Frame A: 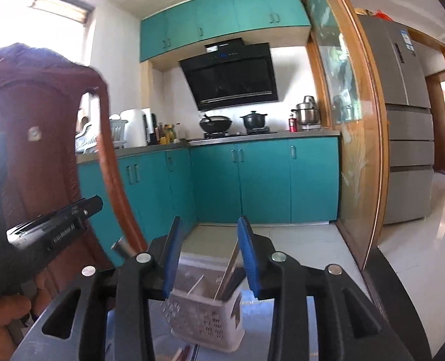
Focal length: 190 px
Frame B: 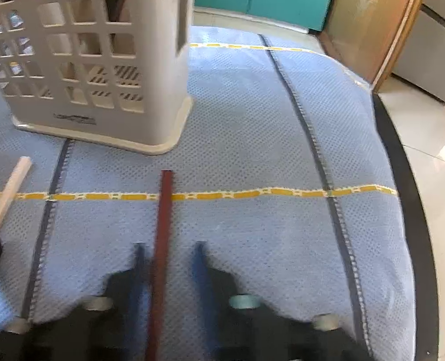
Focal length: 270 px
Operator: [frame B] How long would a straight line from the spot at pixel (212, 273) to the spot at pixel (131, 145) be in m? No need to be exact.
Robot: 0.1m
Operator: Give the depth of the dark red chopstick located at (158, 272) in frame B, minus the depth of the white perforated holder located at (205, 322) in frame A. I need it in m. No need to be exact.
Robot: -0.1m
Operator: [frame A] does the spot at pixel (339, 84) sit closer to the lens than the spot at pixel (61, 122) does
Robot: no
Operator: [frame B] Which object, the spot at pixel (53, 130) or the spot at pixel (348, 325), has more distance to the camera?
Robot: the spot at pixel (53, 130)
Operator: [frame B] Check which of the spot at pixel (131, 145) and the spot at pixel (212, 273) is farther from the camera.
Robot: the spot at pixel (131, 145)
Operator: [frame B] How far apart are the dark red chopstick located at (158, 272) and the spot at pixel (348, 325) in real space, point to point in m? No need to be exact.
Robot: 0.1m
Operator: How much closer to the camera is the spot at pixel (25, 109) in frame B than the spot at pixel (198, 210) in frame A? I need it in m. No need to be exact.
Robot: 1.6m
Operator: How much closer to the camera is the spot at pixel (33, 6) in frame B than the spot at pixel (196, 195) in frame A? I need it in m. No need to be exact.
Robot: 1.6m
